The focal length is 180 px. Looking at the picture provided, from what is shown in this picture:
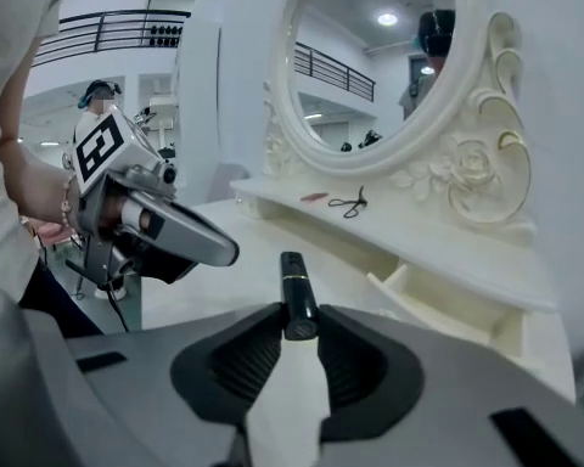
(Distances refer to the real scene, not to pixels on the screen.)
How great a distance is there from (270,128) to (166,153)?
2.192 metres

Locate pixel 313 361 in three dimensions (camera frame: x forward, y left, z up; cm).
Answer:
(17.0, -2.0, -13.2)

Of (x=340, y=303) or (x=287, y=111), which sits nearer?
(x=340, y=303)

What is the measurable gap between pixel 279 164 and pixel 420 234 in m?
0.444

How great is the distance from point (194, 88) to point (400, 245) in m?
1.378

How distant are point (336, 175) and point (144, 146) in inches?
13.41

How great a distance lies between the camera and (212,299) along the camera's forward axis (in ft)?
0.828

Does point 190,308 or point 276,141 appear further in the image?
point 276,141

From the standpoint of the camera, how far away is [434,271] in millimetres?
154

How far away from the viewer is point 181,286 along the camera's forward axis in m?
0.276

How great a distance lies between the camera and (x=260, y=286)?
0.907 ft

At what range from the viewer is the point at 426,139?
21.1cm

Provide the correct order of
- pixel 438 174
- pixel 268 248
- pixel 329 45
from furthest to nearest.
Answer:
pixel 329 45 > pixel 268 248 > pixel 438 174

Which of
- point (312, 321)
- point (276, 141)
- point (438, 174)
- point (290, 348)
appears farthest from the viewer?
point (276, 141)

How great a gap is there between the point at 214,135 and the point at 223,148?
4.89 inches

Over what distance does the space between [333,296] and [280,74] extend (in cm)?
58.6

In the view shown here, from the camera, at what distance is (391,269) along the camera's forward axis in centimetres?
28.7

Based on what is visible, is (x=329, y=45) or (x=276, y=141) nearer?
(x=276, y=141)

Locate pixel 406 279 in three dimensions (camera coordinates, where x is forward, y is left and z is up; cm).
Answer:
(19.2, -13.4, -5.6)

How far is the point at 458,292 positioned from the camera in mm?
150

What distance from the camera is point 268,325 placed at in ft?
0.317

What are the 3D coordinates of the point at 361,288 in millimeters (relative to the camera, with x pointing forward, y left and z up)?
(258, -102, -84)

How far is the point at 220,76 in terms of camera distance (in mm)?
906
